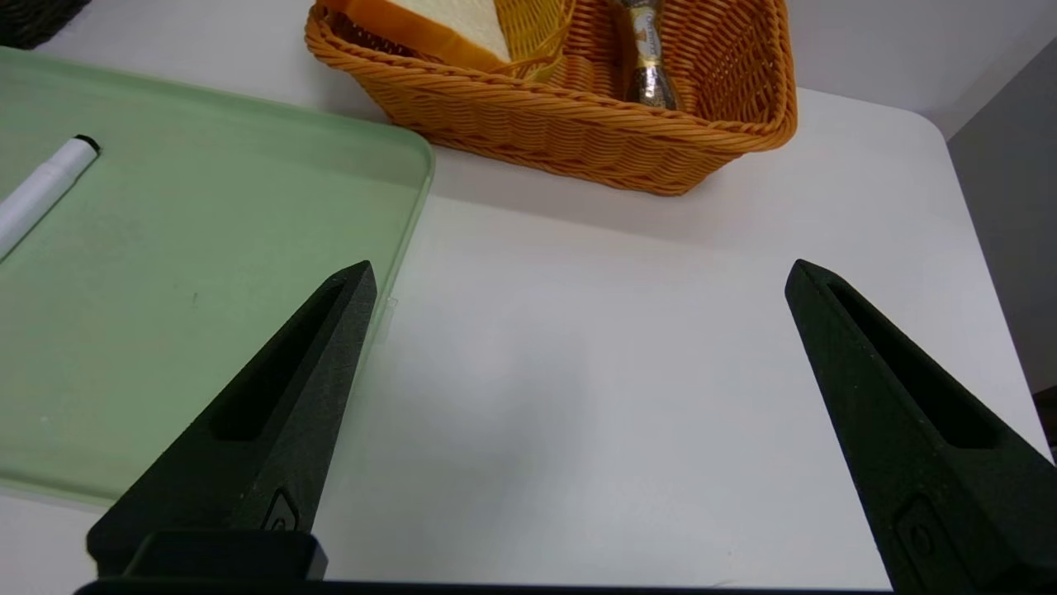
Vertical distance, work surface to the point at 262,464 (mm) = 208
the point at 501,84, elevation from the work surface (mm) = 87
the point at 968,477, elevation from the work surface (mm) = 220
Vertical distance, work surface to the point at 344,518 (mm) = 0
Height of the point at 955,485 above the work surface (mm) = 219
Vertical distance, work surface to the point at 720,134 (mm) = 87
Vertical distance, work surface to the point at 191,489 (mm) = 209
